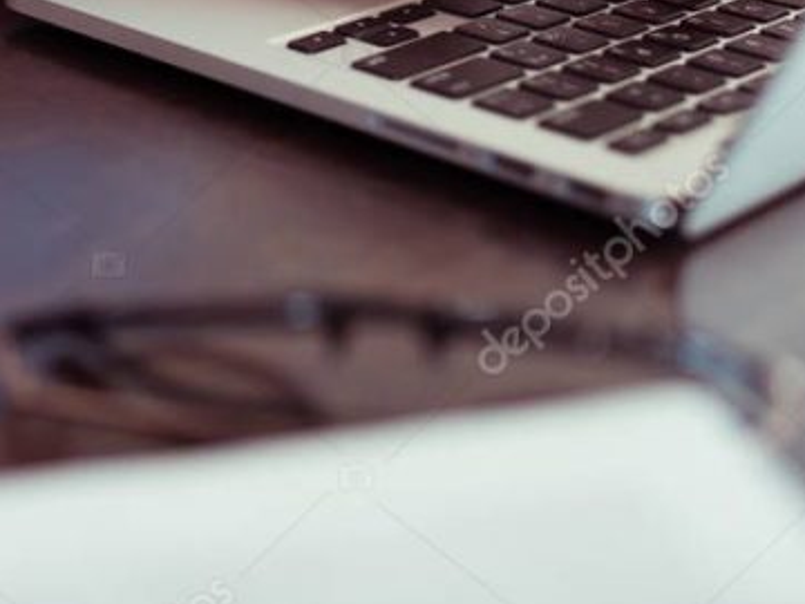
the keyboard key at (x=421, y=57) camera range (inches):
26.1
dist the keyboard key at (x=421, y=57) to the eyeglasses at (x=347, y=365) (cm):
13.7
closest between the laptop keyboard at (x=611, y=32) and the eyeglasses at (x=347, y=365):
eyeglasses
